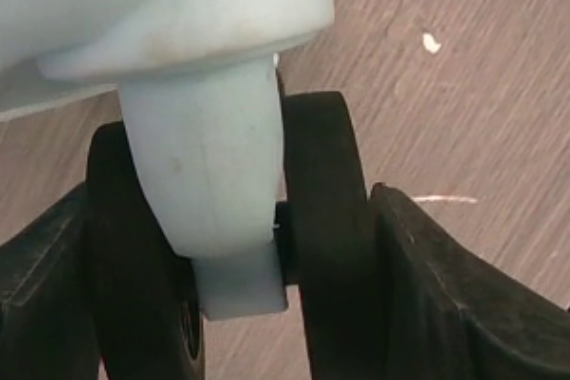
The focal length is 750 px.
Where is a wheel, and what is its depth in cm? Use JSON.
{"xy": [139, 285], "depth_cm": 11.5}
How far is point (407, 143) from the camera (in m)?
0.33
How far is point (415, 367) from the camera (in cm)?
10.1
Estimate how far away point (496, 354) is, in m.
0.07
